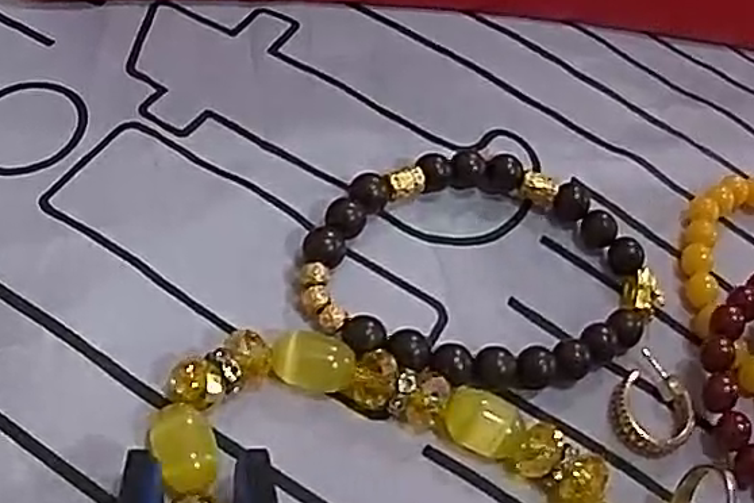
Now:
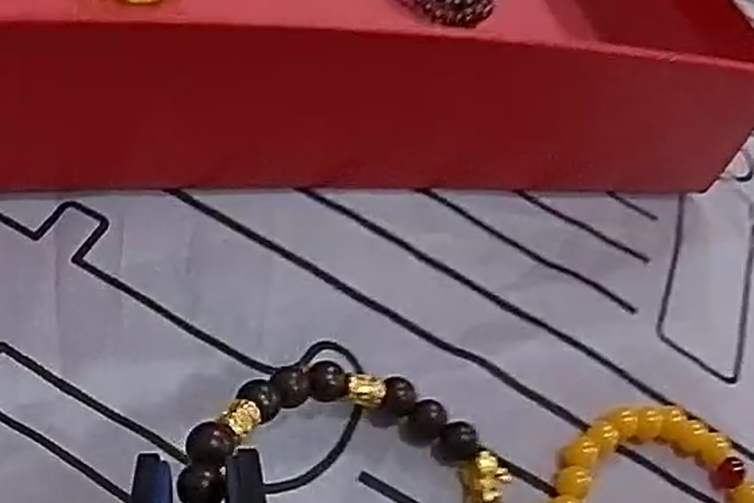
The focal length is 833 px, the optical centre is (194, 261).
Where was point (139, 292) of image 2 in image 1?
[332, 78]
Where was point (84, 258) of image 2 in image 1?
[279, 51]
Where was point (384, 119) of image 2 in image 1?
out of view
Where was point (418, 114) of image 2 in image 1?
out of view
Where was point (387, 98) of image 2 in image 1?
out of view
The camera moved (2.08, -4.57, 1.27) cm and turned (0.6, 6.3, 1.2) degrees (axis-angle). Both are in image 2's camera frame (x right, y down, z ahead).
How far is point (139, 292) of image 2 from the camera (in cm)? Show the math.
Same point in image 1: (332, 78)
Lens distortion: small
Corrected for the turn = (332, 78) rotated by (-0.6, -6.3, -1.2) degrees = (235, 87)
Disparity in y = 87 - 292 = -205 px
Pixels from centre = 87 - 261 = -174 px
Depth = (focal length * move down - pixels from centre * move ahead) / disparity = (833 * (-4.57) - (-174) * 1.27) / (-205) = (-3806.81 - (-220.98)) / (-205) = -3585.83 / (-205) = 17.5 cm
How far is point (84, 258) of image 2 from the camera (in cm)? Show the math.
Same point in image 1: (279, 51)
Lens distortion: small
Corrected for the turn = (279, 51) rotated by (-0.6, -6.3, -1.2) degrees = (183, 60)
Disparity in y = 60 - 258 = -198 px
Pixels from centre = 60 - 261 = -201 px
Depth = (focal length * move down - pixels from centre * move ahead) / disparity = (833 * (-4.57) - (-201) * 1.27) / (-198) = (-3806.81 - (-255.27)) / (-198) = -3551.54 / (-198) = 17.9 cm
